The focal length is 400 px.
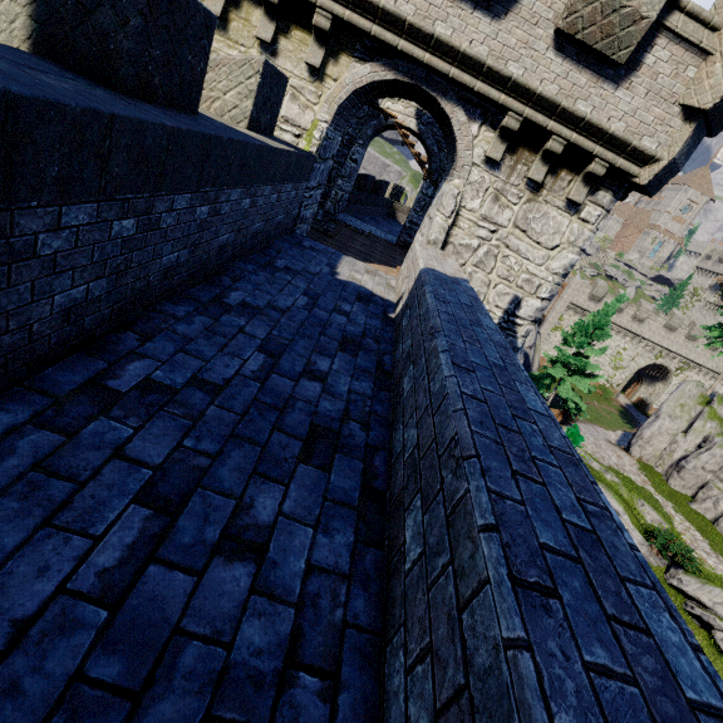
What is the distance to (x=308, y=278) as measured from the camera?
694cm

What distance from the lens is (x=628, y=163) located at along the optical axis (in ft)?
25.6

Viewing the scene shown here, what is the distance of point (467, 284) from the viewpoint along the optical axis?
6.65m

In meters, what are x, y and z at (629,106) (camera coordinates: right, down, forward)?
(5.04, -4.80, 7.34)

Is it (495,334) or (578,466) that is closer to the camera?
(578,466)

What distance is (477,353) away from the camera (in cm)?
364

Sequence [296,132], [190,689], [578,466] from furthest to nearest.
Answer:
[296,132]
[578,466]
[190,689]

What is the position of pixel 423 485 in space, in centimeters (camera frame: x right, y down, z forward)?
(39, 76, 248)

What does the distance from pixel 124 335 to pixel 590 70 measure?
29.0 ft

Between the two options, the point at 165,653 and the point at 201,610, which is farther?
the point at 201,610

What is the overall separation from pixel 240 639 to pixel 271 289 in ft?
15.0

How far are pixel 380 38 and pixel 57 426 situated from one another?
27.1ft

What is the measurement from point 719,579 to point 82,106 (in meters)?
27.9

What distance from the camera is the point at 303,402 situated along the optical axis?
3.73 m

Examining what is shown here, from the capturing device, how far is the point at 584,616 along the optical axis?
57.0 inches

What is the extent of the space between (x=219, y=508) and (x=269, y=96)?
6.52m

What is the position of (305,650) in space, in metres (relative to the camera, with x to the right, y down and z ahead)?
(-0.27, 1.42, 1.99)

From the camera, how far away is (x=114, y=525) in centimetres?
214

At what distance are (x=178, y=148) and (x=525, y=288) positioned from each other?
26.6 feet

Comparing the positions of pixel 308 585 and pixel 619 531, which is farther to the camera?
pixel 308 585

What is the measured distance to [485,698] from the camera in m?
1.25

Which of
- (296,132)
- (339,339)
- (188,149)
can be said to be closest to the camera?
(188,149)

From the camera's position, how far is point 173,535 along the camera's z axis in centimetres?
221
